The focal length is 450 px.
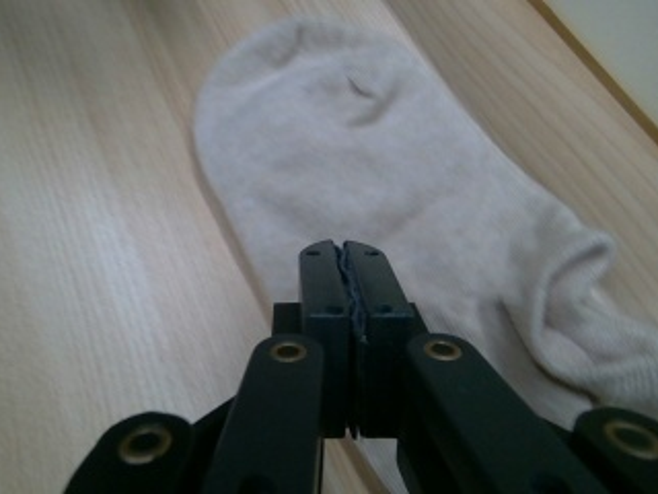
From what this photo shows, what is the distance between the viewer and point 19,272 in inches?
5.07

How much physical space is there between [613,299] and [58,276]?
160 mm

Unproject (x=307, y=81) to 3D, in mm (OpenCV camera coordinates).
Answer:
(-7, -56, 151)

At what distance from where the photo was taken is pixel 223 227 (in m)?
0.134

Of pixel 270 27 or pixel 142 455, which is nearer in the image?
pixel 142 455

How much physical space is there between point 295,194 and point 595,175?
0.092 m

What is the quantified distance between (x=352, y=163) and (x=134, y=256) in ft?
0.237

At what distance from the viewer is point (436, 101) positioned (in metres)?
0.148

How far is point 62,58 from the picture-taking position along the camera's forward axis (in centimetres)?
15.4

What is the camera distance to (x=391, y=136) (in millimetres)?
144

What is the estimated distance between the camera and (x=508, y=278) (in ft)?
0.426

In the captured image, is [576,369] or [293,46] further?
[293,46]

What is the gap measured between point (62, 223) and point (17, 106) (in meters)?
0.051

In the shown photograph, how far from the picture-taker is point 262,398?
54 millimetres

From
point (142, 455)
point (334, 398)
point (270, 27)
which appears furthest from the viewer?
point (270, 27)

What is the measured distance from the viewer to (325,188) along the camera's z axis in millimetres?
138

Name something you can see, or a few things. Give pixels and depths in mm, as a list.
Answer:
- sock (381,175): 140 mm

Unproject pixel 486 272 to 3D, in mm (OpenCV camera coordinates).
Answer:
(45, 7, 130)
